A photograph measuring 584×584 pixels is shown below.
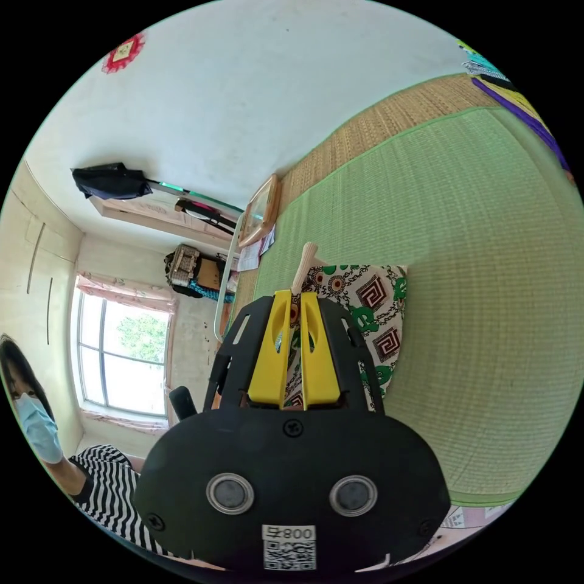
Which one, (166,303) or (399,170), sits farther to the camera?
(166,303)

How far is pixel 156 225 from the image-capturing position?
1566mm

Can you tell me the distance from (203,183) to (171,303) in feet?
7.80

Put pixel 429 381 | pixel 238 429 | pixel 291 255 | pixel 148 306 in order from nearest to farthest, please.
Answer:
pixel 238 429, pixel 429 381, pixel 291 255, pixel 148 306

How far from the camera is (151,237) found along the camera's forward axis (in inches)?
71.06

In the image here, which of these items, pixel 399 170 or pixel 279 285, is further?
pixel 279 285

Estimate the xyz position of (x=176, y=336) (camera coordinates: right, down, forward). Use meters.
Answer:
(-2.165, 0.750, 2.665)

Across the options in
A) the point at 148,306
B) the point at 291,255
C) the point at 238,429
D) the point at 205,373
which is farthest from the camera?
the point at 205,373

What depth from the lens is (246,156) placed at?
2.355 feet

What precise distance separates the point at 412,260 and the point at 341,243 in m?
0.20

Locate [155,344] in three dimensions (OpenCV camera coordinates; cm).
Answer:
(-254.4, 89.1, 244.7)

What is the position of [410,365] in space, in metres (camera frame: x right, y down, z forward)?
(0.196, 0.117, 0.231)

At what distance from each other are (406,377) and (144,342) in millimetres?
3653

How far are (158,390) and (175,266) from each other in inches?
100.50

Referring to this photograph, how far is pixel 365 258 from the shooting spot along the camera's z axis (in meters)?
0.35

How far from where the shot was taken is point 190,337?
9.244ft

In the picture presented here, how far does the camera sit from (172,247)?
84.15 inches

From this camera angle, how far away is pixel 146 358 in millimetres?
2347

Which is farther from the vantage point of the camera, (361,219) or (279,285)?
(279,285)

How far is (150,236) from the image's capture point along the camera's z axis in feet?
5.84

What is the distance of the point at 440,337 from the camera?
0.20m

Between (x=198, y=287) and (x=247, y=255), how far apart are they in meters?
1.76

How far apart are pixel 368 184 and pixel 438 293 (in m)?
0.33
